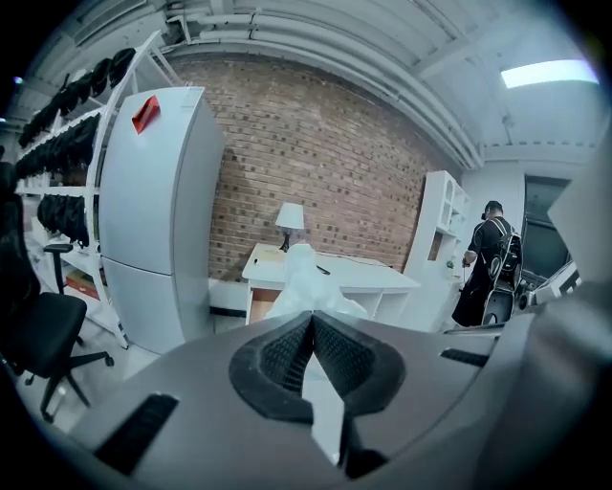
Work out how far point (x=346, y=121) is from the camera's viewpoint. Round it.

~108 cm

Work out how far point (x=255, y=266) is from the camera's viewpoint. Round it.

~71 cm

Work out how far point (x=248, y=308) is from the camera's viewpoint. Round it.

~62 cm

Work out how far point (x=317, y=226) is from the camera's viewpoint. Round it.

~126 cm

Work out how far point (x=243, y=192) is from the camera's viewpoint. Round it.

~104 cm

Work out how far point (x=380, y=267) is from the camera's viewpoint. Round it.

~122 cm

